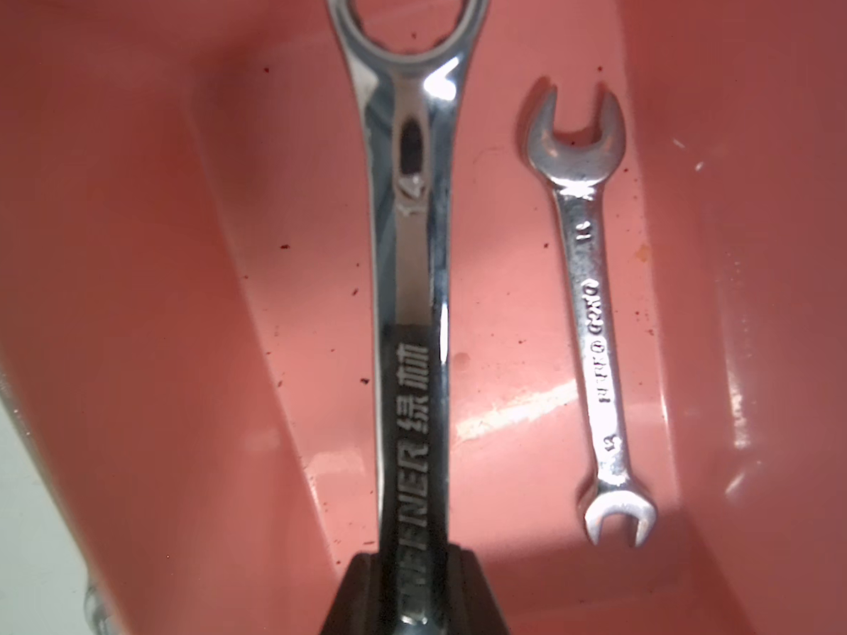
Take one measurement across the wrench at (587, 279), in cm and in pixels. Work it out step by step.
Actual size ≈ 12.1 cm
Opposite edges: (576, 146), (607, 516)
Apparent size = √((607 − 576)² + (516 − 146)²) = 371 px
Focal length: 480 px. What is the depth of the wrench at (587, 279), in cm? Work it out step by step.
Depth = focal length × actual size / apparent size = 480 × 12.1 / 371 = 15.7 cm
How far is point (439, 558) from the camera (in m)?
0.067
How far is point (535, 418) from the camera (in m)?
0.169
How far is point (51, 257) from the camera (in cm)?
9.6
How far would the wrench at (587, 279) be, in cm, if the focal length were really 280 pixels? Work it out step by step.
Depth = focal length × actual size / apparent size = 280 × 12.1 / 371 = 9.1 cm
